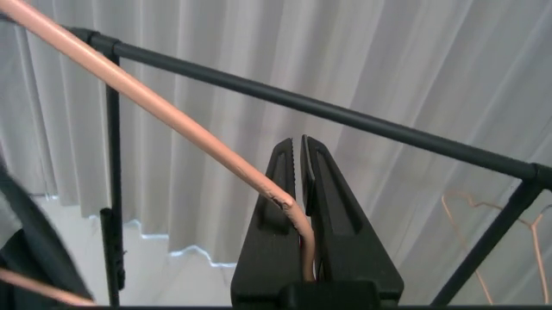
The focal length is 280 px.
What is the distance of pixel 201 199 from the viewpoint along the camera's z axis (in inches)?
52.99

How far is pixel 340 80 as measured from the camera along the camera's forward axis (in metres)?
0.932

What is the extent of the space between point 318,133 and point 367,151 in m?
0.188

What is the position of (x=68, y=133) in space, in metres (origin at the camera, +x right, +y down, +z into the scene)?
(-0.997, -0.111, 1.341)

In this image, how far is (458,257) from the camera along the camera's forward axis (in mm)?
1050

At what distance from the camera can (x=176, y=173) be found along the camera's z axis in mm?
1264

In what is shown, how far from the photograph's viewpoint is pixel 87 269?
1.252 metres

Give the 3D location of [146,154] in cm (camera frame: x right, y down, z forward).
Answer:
(-58.8, -0.9, 128.3)

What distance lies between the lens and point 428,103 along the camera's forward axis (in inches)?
34.83

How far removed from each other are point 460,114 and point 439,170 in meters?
0.200

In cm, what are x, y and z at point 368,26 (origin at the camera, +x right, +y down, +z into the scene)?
(29.2, -40.0, 84.7)

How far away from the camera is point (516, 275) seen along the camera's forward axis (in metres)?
1.021

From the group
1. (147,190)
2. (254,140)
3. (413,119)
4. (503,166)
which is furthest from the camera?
(147,190)

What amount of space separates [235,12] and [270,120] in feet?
1.285

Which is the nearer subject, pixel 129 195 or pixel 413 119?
pixel 413 119

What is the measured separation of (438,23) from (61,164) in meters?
1.745

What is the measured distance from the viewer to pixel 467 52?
2.637 feet

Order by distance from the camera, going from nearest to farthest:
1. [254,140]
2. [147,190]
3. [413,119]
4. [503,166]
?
1. [503,166]
2. [413,119]
3. [254,140]
4. [147,190]

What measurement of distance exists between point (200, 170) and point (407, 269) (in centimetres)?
97.8

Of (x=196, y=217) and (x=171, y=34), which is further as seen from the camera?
(x=196, y=217)

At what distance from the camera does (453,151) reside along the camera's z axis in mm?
386

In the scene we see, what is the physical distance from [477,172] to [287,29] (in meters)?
0.789

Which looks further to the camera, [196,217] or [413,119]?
[196,217]
